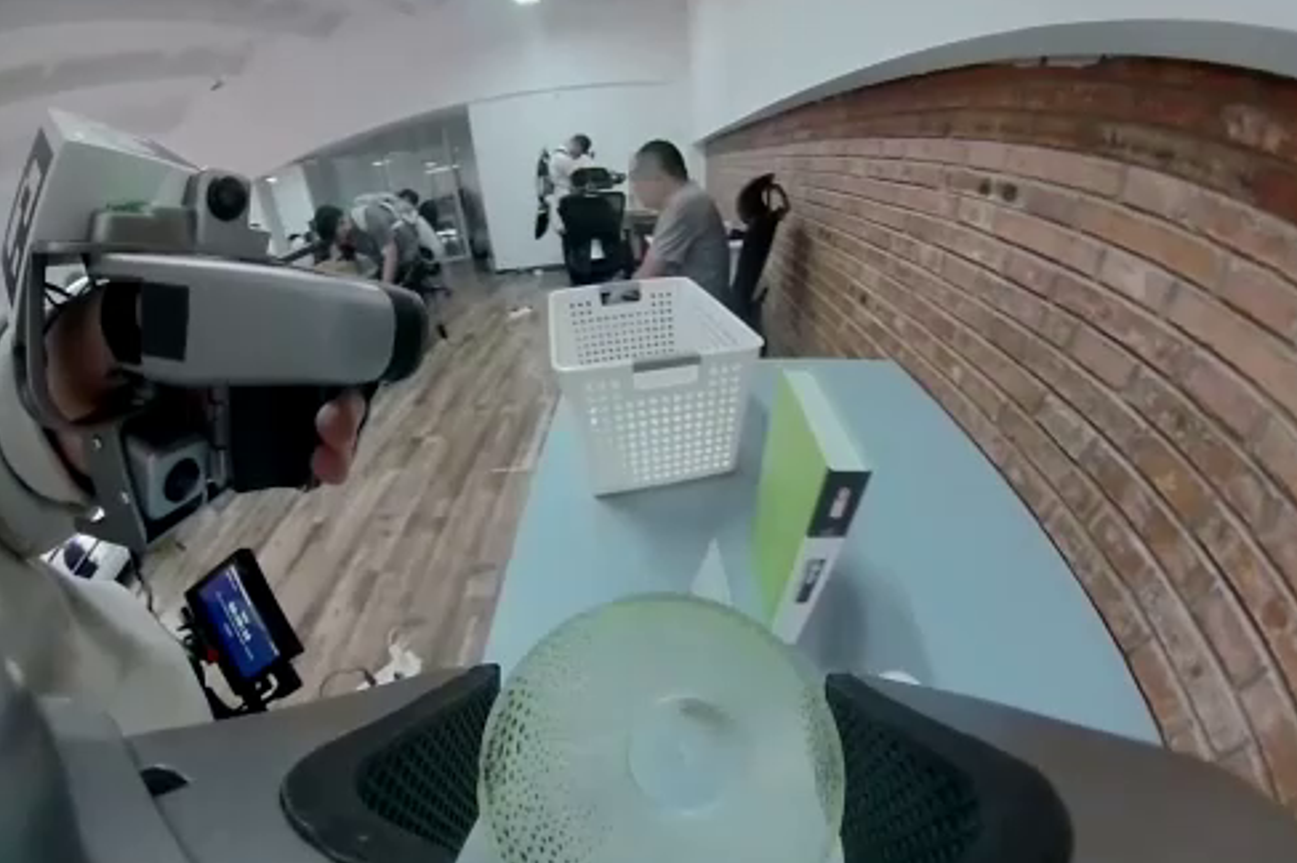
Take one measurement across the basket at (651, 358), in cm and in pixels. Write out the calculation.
Actual size ≈ 22.5 cm
Edges: (562, 395), (746, 366)
Apparent size = √((746 - 562)² + (395 - 366)²) = 186 px
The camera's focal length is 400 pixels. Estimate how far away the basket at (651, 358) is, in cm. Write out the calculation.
Depth = focal length · actual size / apparent size = 400 · 22.5 / 186 = 48.4 cm
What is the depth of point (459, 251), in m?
4.448
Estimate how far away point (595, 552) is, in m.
0.511
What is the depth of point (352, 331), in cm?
7.5
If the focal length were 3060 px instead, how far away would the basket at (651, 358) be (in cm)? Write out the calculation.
Depth = focal length · actual size / apparent size = 3060 · 22.5 / 186 = 370.2 cm
